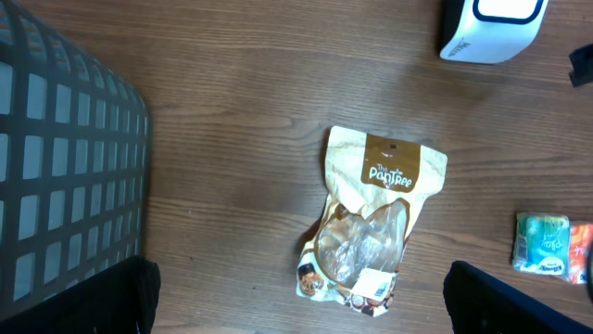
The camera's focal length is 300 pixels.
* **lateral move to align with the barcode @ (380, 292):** Right 10 cm
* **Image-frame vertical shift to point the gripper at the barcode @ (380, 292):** Down
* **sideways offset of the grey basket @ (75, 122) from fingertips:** Left 16 cm
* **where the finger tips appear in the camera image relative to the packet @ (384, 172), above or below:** Below
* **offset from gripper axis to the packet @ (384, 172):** Right 10 cm, then down 9 cm
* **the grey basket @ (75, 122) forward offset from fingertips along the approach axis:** 14 cm
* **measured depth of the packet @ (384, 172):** 35 cm
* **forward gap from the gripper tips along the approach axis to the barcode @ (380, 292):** 20 cm
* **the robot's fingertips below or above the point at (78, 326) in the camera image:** Above
